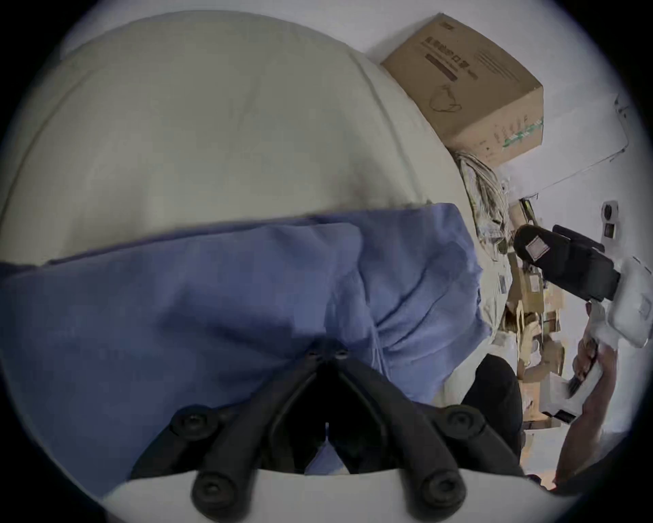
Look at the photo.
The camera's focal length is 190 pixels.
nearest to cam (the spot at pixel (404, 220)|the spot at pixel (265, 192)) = the spot at pixel (265, 192)
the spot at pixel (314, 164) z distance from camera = 0.133 m
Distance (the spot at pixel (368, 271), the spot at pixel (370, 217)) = 0.045 m
